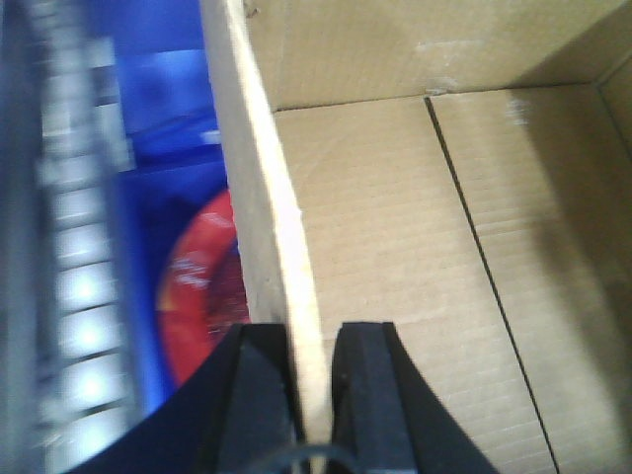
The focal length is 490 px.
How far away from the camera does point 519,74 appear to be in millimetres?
361

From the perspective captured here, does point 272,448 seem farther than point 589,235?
No

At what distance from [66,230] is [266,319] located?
0.998 feet

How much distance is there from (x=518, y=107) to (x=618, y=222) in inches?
4.36

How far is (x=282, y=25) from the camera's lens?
262 millimetres

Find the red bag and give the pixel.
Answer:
(202, 287)

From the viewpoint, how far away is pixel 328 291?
0.30 meters

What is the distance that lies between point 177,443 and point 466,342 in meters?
0.27

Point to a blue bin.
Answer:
(158, 148)

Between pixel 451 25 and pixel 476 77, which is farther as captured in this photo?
pixel 476 77

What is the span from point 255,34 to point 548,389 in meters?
0.27

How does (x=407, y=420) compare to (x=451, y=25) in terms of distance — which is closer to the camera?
(x=407, y=420)

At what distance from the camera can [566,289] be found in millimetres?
330

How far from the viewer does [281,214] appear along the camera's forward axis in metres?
0.10

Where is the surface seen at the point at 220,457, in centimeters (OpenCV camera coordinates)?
(-1.2, 3.4, 6.9)

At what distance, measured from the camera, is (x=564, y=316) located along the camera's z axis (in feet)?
1.06

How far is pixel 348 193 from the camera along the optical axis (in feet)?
1.07

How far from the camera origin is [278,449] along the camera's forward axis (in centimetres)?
7.3

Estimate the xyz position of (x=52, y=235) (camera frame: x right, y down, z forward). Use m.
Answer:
(-0.189, 0.015, 0.370)
